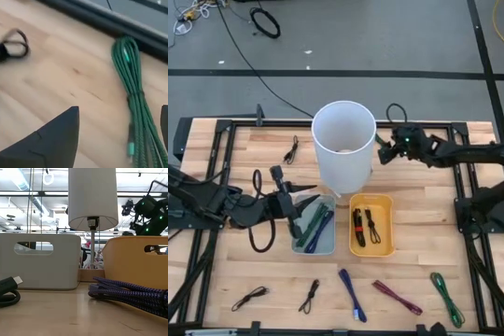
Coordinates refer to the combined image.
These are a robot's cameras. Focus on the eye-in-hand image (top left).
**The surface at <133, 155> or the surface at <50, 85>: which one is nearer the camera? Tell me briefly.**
The closer one is the surface at <133, 155>.

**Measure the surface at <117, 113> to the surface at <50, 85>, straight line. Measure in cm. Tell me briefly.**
Straight line: 8.3 cm.

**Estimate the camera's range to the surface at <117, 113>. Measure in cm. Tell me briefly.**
The camera is 20.2 cm from the surface at <117, 113>.

